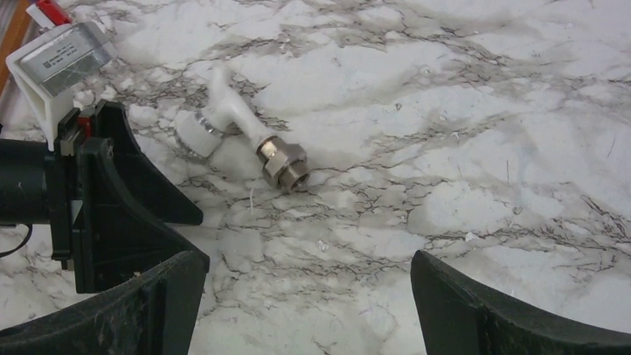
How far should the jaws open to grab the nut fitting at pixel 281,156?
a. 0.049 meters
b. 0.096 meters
a.
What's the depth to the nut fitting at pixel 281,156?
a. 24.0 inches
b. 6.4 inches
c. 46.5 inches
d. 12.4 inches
d.
